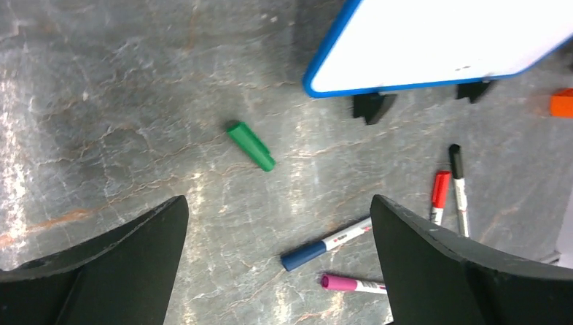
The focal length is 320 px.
Query: Tell me the distance between pixel (509, 111) and pixel (482, 204).
A: 12.7 centimetres
B: 6.2 centimetres
Result: A
Query: What is the Euclidean distance between the loose green cap at (251, 144) and pixel (308, 134)?
A: 15.3 centimetres
B: 5.4 centimetres
C: 9.1 centimetres
D: 25.8 centimetres
Result: B
Query: Which sits closer to the camera, pixel (509, 111) or the loose green cap at (251, 144), in this frame?
A: pixel (509, 111)
B: the loose green cap at (251, 144)
Result: B
Query: Tell me the distance from the camera to pixel (368, 273).
A: 52.8 centimetres
B: 19.9 centimetres
C: 85.9 centimetres
D: 32.4 centimetres
Result: D
